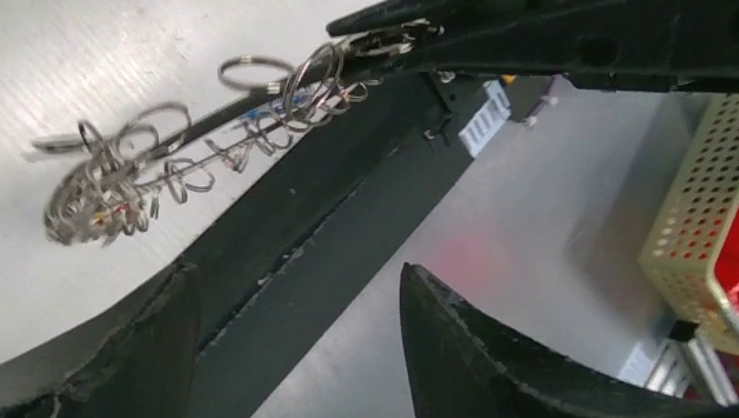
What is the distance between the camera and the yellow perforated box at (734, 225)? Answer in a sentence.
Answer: It's about 69.1 cm away.
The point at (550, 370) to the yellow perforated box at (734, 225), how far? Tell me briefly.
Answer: About 70.9 cm, straight-line.
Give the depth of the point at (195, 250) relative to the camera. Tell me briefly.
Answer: Looks like 39.9 cm.
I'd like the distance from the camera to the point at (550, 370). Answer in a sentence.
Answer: It's about 8.4 cm away.
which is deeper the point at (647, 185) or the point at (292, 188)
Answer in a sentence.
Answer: That's the point at (647, 185).
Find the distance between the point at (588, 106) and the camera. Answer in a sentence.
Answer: It's 65.6 cm away.
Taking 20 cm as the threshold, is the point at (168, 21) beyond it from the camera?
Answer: yep
